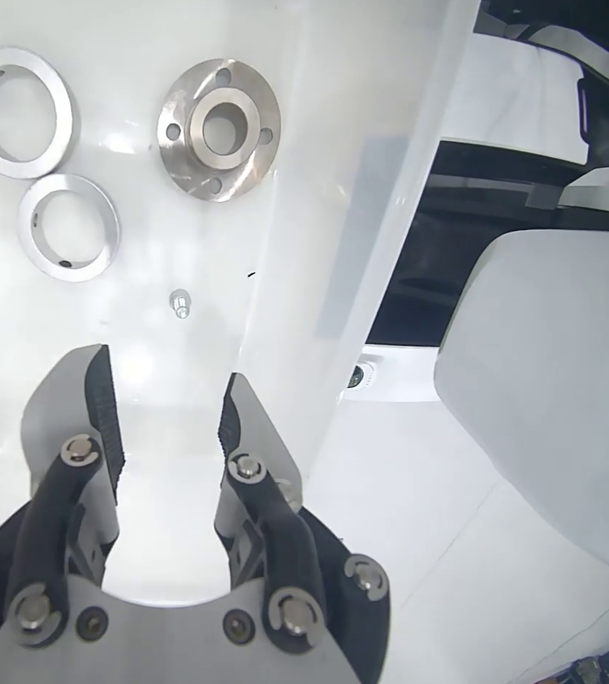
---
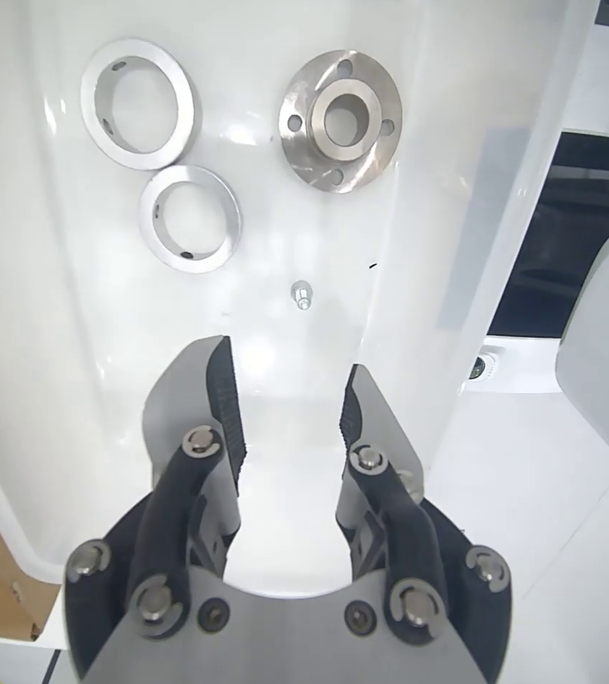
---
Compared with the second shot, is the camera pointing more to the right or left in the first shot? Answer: right
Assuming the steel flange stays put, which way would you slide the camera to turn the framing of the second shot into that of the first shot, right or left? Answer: right
